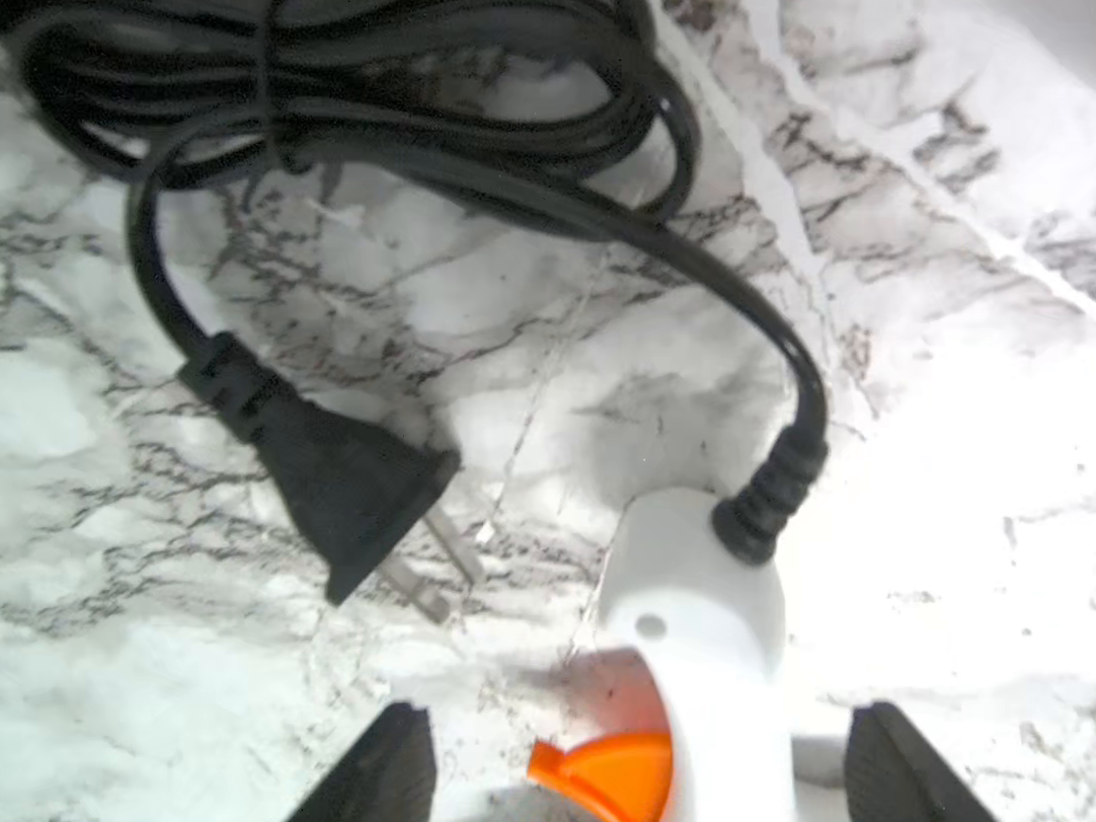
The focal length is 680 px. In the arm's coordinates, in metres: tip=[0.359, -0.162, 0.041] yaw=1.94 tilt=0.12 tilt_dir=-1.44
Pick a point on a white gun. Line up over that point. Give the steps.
White gun: pixel (697, 659)
Spot straight below the gripper: (635, 664)
Error right in the image ~ 0.009 m
Error up in the image ~ 0.003 m
Image right, in the arm's axes = (cos(yaw), sin(yaw)) = (cos(1.94), sin(1.94)) = (-0.361, 0.933)
Image up, in the arm's axes = (-sin(yaw), cos(yaw)) = (-0.933, -0.361)
Move = error right * image right + error up * image up = 0.009 * (-0.361, 0.933) + 0.003 * (-0.933, -0.361) = (-0.006, 0.007) m
New position = tip + move = (0.359, -0.162) + (-0.006, 0.007) = (0.353, -0.155) m
Distance to move = sqrt((-0.006)**2 + 0.007**2) = 0.009 m
Lined up before the move (within 0.02 m)? 0.009 < 0.02, so yes
